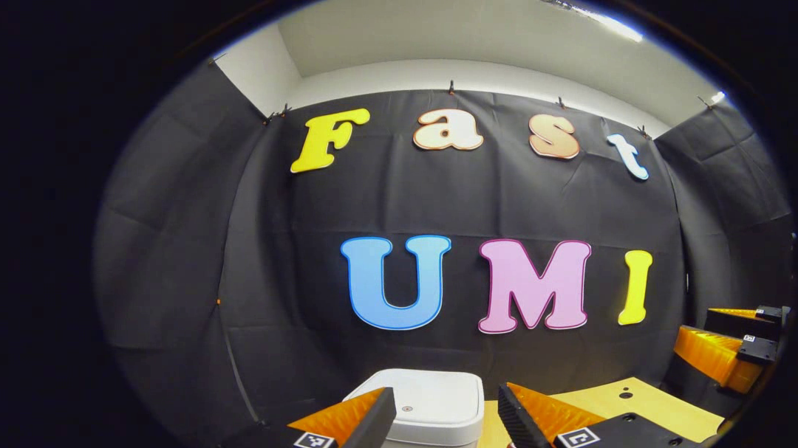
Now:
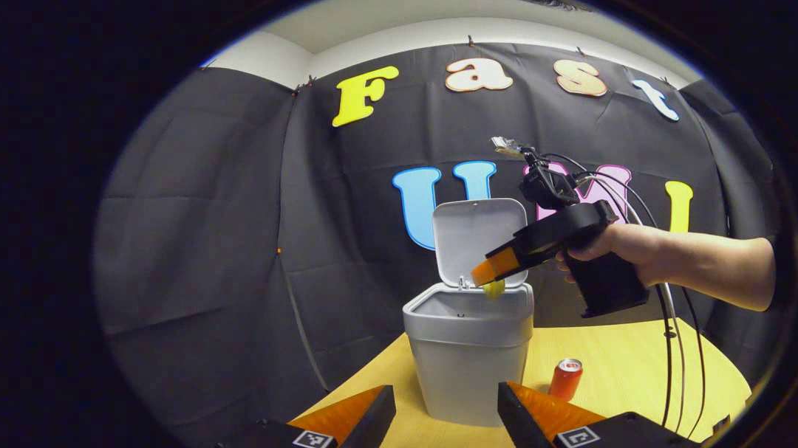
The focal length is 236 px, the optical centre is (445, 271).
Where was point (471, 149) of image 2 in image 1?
[428, 220]
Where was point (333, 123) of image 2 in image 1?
[291, 168]
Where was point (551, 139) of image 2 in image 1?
[512, 211]
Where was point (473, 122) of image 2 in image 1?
[435, 187]
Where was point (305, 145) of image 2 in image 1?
[261, 189]
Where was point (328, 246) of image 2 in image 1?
[269, 306]
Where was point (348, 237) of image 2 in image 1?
[290, 299]
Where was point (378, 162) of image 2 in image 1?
[328, 224]
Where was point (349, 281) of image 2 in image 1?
[288, 345]
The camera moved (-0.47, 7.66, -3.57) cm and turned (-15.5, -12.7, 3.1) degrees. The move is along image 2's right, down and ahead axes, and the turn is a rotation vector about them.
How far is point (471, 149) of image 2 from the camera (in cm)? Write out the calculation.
In image 1: (428, 220)
Lens distortion: too large to triangulate
Depth by eye: about 62.6 cm
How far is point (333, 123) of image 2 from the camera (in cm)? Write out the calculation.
In image 1: (291, 168)
Lens distortion: too large to triangulate
Depth by eye: about 64.3 cm
